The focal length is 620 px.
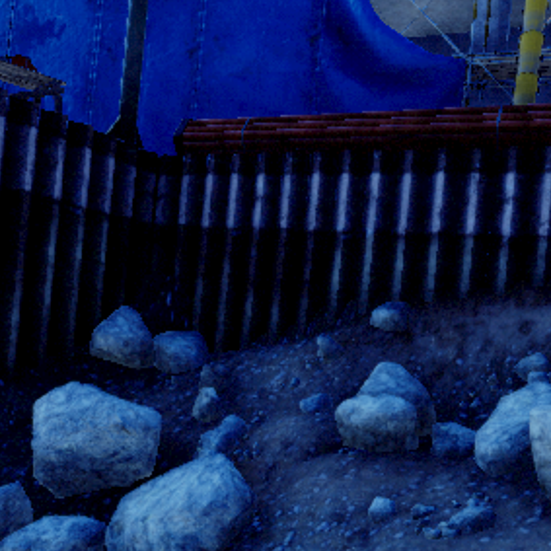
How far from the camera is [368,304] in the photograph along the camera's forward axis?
9284 mm

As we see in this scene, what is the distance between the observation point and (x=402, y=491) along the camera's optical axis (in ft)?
17.0

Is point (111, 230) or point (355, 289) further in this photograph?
point (111, 230)

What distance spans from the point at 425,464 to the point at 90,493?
12.2 ft

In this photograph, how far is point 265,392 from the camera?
8.38 meters

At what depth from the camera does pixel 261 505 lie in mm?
5742

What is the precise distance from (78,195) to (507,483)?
7.64m

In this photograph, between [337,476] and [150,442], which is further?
[150,442]

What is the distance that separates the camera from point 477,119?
8.95m

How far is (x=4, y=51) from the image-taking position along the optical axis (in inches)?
911

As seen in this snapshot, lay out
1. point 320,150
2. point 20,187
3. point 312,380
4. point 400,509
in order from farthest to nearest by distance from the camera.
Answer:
point 320,150 → point 20,187 → point 312,380 → point 400,509

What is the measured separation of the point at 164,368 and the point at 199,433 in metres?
2.22

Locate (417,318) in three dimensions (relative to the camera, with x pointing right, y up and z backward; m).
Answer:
(2.04, -0.63, -8.62)

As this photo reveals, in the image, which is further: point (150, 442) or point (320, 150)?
point (320, 150)

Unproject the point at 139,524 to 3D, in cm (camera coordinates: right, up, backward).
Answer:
(-113, -214, -534)

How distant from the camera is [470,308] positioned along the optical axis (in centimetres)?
836

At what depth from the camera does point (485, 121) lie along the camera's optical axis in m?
8.85

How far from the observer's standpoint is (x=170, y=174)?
11.4m

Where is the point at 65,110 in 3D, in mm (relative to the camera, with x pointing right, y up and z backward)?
(-6666, 5273, -21514)

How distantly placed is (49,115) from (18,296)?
265 centimetres

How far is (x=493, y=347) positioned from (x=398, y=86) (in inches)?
390

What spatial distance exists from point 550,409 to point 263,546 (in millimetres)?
2553

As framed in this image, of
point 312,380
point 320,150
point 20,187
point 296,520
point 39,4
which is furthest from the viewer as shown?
point 39,4
